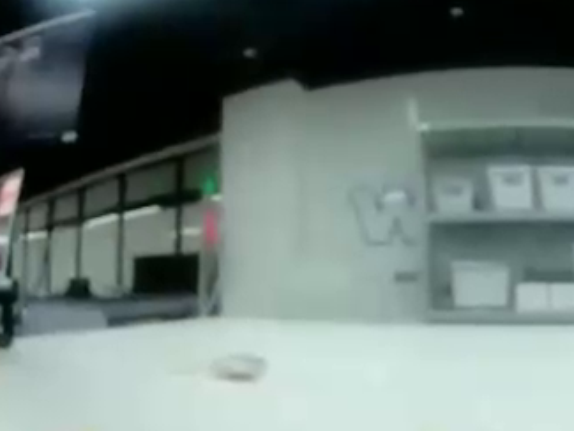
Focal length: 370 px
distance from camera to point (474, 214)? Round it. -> I'd say 7 ft.
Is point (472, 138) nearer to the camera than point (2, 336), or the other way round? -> Closer: point (2, 336)
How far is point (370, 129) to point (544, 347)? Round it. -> Straight line: 9 ft.
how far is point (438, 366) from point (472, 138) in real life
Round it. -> About 8 ft apart.
